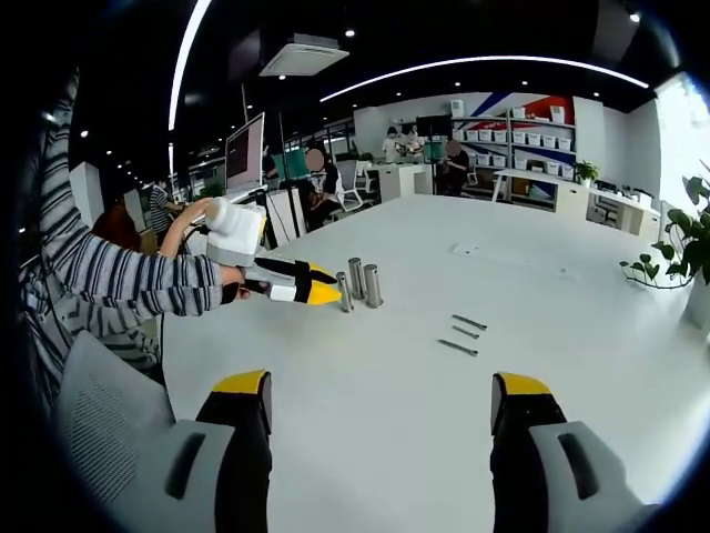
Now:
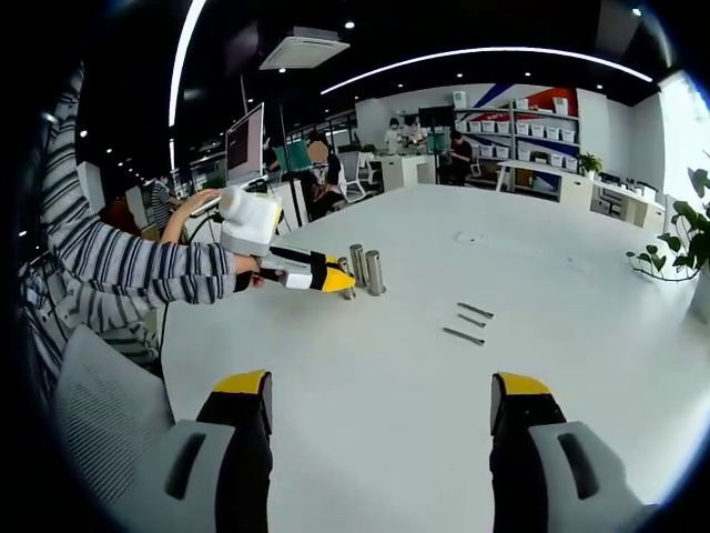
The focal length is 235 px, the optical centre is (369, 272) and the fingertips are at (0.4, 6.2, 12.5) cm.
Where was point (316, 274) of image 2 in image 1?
[300, 287]
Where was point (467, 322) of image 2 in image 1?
[461, 334]
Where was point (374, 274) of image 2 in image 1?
[372, 287]
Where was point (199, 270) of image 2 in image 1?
[186, 281]
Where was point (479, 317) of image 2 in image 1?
[473, 328]
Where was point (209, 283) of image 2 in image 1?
[196, 295]
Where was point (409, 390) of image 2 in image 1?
[405, 400]
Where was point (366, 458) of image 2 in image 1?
[364, 465]
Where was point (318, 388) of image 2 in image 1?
[316, 397]
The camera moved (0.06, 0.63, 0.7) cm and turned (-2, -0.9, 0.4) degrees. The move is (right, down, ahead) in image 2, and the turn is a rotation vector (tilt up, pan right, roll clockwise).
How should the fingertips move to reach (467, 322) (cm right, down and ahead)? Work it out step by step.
Same point in image 1: (461, 334)
Lens distortion: small
With the camera's turn undone = (461, 334) rotated by (2, 0.9, -0.4) degrees = (465, 325)
Parallax in y = 325 - 322 = 3 px, too small to triangulate
Estimated depth ~ 26.8 cm
Right of the camera ~ 12.0 cm
Down from the camera ~ 6.2 cm
Offset = (right, down, depth) - fingertips = (12.0, 6.2, 26.8) - (0.4, 6.2, 12.5) = (11.6, 0.0, 14.3) cm
Would closing now pinch that exact spot? no
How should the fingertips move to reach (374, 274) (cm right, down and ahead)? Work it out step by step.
Same point in image 1: (372, 287)
Lens distortion: small
With the camera's turn undone = (372, 287) rotated by (2, 0.9, -0.4) degrees = (376, 279)
Parallax in y = 279 - 274 = 5 px, too small to triangulate
Estimated depth ~ 32.7 cm
Right of the camera ~ 0.6 cm
Down from the camera ~ 0.4 cm
Offset = (right, down, depth) - fingertips = (0.6, 0.4, 32.7) - (0.4, 6.2, 12.5) = (0.2, -5.8, 20.2) cm
Would closing now pinch that exact spot? no
